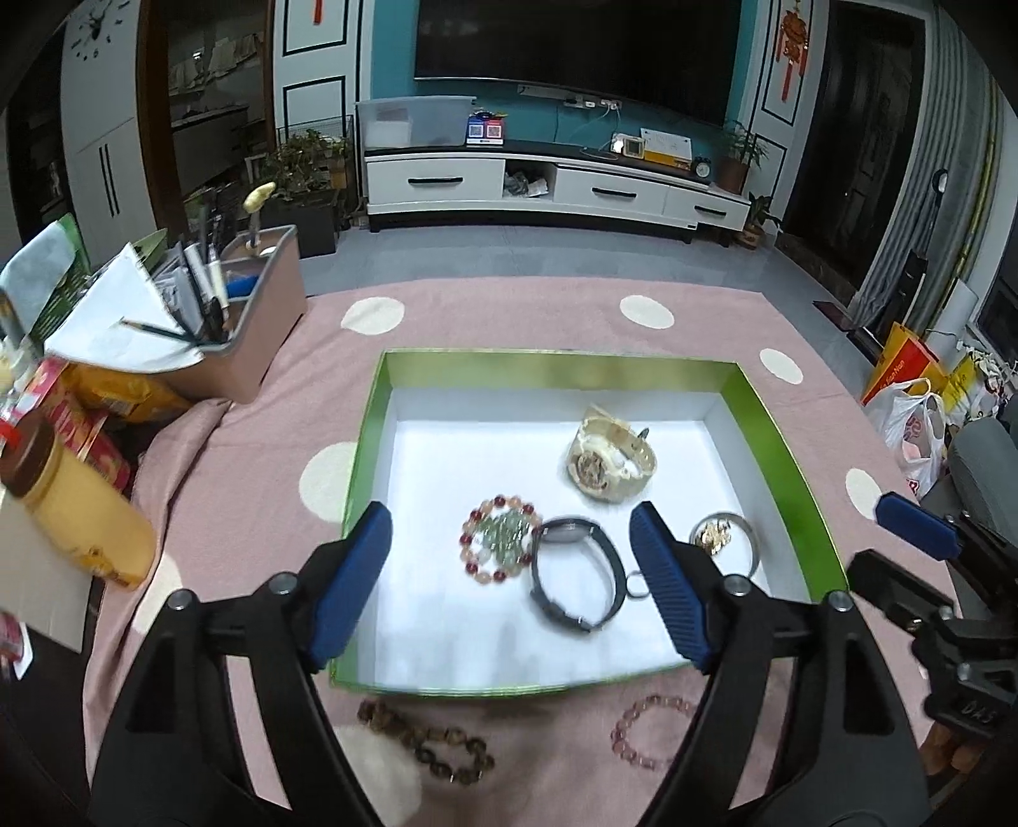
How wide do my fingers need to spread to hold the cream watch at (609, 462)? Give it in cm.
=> 6.0cm.
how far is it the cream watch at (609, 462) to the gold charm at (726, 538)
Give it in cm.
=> 10.3cm.
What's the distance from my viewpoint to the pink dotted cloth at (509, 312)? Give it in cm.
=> 42.0cm.
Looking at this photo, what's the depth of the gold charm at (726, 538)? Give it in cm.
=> 22.8cm.
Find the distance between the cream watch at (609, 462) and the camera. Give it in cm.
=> 24.3cm.
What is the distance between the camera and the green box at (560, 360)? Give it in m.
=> 0.268m.
